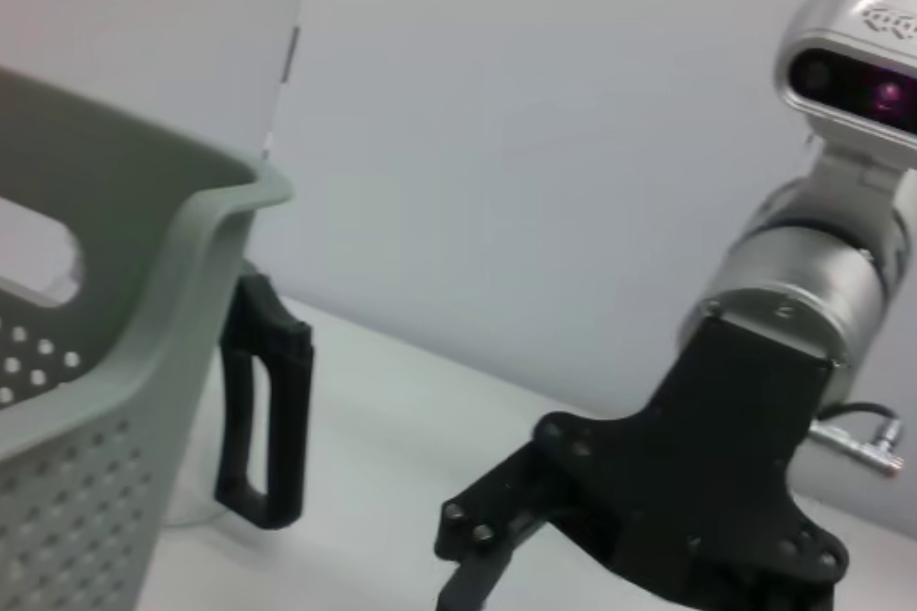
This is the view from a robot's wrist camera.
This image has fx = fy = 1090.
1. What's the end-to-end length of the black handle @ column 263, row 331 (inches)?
It measures roughly 4.1 in.
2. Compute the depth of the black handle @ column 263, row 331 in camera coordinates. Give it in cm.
Its depth is about 44.5 cm.
